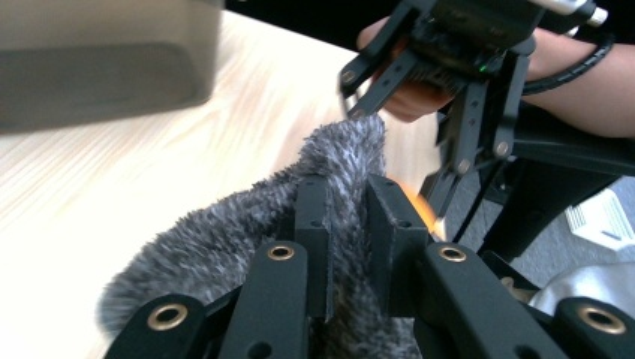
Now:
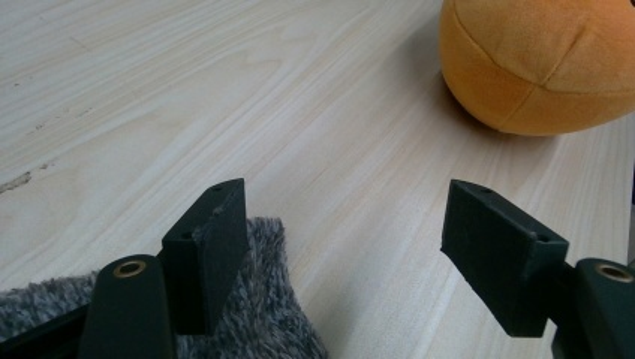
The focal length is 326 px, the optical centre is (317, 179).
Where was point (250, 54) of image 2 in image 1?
out of view
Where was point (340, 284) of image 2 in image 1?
out of view
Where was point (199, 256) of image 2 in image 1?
on the gripper
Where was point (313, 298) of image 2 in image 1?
out of view
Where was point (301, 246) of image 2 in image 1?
out of view
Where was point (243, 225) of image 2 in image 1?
on the gripper
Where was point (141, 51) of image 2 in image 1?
out of view
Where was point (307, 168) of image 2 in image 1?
out of view
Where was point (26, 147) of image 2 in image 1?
out of view
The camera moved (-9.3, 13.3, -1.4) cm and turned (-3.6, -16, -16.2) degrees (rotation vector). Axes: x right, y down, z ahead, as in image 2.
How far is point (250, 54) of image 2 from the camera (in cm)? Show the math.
Same point in image 1: out of view, so can't triangulate
Depth ~ 21.6 cm
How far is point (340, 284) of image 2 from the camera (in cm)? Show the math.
Same point in image 1: out of view, so can't triangulate
Depth ~ 14.4 cm
